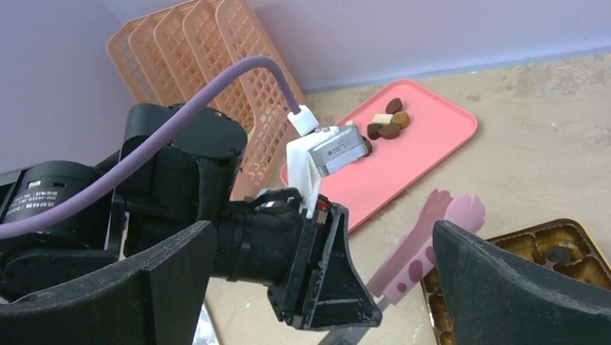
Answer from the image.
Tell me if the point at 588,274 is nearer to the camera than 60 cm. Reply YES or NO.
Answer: YES
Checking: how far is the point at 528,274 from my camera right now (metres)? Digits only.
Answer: 0.084
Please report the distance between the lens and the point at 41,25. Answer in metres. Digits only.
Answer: 0.763
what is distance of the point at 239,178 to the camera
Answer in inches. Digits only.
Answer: 25.7
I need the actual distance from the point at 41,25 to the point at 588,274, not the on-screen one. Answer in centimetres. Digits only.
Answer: 98.4
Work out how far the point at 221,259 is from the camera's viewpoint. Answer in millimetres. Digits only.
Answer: 258
